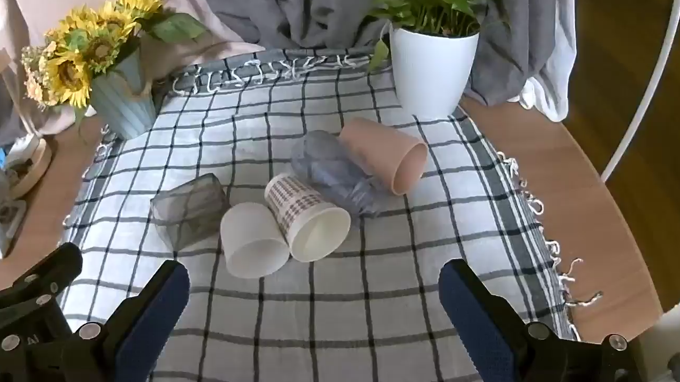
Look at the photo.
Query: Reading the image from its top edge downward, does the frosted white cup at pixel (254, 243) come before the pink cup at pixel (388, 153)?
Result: no
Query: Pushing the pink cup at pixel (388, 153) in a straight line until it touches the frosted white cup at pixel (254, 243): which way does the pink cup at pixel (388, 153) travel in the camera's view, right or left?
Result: left
